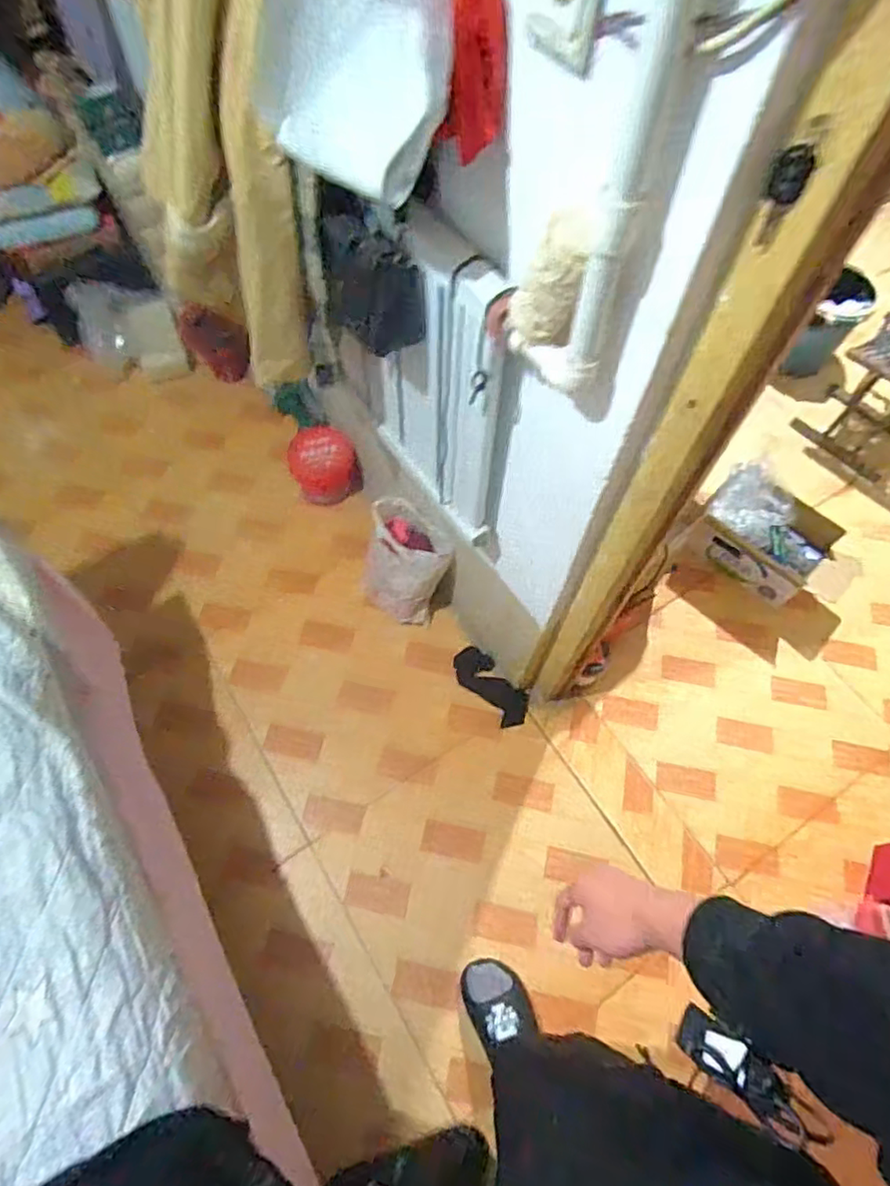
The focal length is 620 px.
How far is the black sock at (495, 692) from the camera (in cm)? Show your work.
Opposite edges: (457, 653), (524, 722)
Real size ≈ 25.9 cm
Size in pixels = √((524 − 457)² + (722 − 653)²) = 96 px
Depth = focal length × real size ÷ size in pixels = 620 × 25.9 ÷ 96 = 167.3 cm
